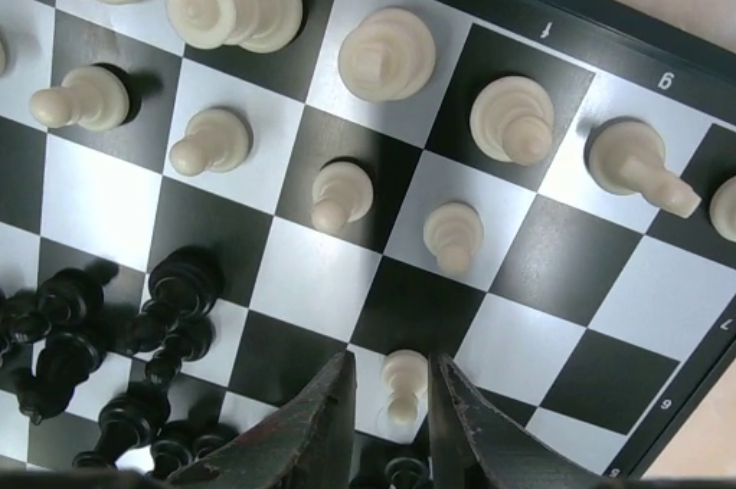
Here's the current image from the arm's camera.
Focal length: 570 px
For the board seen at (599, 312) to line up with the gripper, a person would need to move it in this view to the left.
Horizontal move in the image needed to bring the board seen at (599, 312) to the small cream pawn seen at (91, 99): left.
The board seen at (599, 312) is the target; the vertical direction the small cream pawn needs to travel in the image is down.
